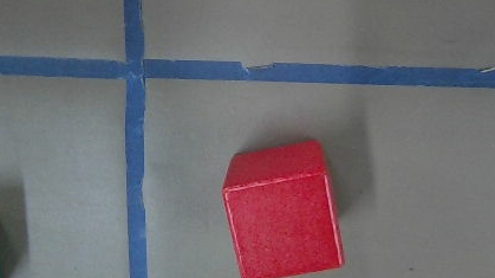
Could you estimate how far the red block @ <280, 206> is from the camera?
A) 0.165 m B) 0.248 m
B)
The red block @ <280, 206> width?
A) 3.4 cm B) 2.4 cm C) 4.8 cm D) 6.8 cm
C)
